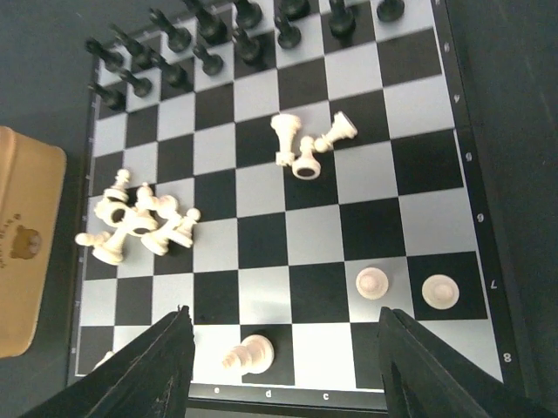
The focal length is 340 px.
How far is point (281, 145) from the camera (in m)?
0.200
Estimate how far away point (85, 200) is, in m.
0.263
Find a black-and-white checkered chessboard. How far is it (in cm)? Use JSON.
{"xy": [283, 243], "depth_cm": 19.6}
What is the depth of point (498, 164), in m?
0.179
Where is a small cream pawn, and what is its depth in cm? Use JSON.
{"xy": [342, 130], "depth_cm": 18.7}
